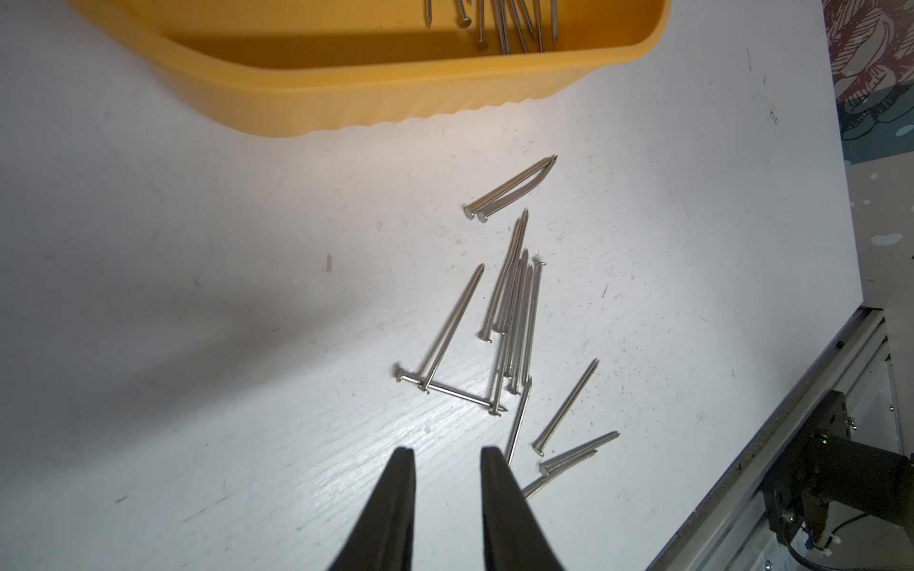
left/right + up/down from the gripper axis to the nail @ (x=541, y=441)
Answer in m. Right by 0.056 m, down by 0.089 m
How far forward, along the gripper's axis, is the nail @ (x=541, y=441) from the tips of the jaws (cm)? 7.5 cm
